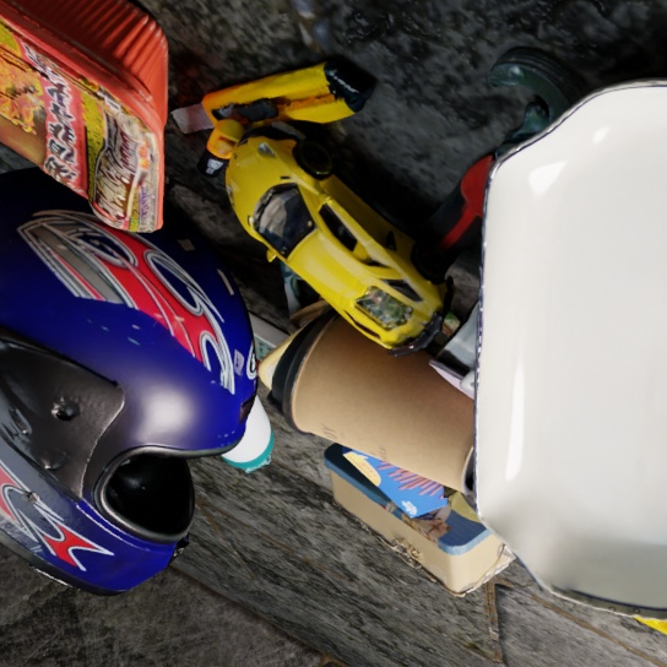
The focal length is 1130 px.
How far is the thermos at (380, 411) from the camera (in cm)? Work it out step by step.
Edge pixels: (265, 358), (471, 450)
Actual size parallel to the image plane ≈ 14.2 cm
Apparent size = √((471 − 265)² + (450 − 358)²) = 226 px
Depth = focal length × actual size ÷ apparent size = 1130 × 14.2 ÷ 226 = 71.0 cm
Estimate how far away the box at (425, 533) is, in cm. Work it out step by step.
Edge pixels: (329, 446), (500, 573)
Actual size parallel to the image plane ≈ 17.3 cm
Apparent size = √((500 − 329)² + (573 − 446)²) = 213 px
Depth = focal length × actual size ÷ apparent size = 1130 × 17.3 ÷ 213 = 91.8 cm
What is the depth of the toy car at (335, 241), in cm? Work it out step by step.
Edge pixels: (235, 148), (436, 335)
Actual size parallel to the image plane ≈ 15.6 cm
Apparent size = √((436 − 235)² + (335 − 148)²) = 275 px
Depth = focal length × actual size ÷ apparent size = 1130 × 15.6 ÷ 275 = 64.1 cm
